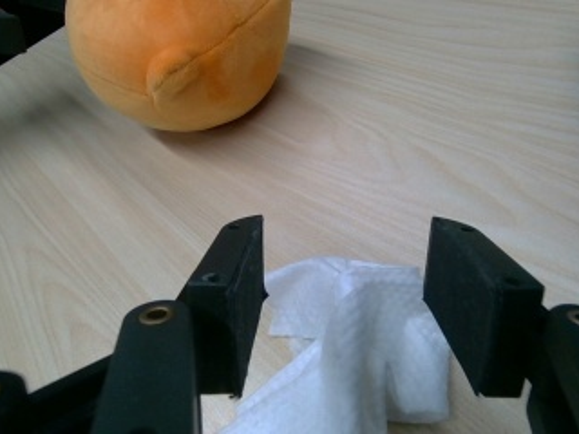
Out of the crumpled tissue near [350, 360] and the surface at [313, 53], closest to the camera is the crumpled tissue near [350, 360].
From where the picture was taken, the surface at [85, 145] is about 0.31m away.
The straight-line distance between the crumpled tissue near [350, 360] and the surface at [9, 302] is 0.21m.
